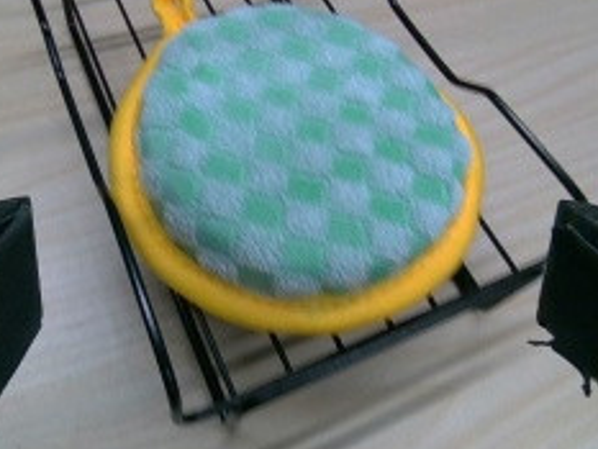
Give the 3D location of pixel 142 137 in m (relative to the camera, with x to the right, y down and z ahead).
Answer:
(-0.046, -0.026, 0.159)

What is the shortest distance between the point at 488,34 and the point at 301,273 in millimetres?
215

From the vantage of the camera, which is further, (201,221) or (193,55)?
(193,55)

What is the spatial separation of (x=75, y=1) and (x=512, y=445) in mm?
267

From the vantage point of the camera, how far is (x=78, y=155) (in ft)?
0.725

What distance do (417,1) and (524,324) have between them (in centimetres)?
18.0

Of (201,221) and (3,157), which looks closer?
(201,221)

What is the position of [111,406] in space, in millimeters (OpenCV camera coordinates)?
(-62, 60, 182)

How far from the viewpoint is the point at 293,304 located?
0.519 feet

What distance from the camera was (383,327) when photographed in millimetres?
180

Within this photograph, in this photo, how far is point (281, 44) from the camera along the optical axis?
18.3cm

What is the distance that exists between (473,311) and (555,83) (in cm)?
14.1

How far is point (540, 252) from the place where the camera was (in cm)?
24.5

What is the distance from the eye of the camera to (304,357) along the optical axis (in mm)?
203

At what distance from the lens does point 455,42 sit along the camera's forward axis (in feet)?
0.969

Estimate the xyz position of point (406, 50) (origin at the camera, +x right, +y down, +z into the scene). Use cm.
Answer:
(5.4, -9.0, 28.8)

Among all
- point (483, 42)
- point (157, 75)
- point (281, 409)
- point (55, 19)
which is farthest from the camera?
point (483, 42)

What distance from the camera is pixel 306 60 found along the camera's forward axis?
0.595ft

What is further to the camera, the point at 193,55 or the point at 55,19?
the point at 55,19

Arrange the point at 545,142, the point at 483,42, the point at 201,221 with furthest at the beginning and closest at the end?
the point at 483,42 → the point at 545,142 → the point at 201,221

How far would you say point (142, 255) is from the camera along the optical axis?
16.1 centimetres

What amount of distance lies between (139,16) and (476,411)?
0.226 metres

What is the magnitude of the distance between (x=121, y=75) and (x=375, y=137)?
133mm
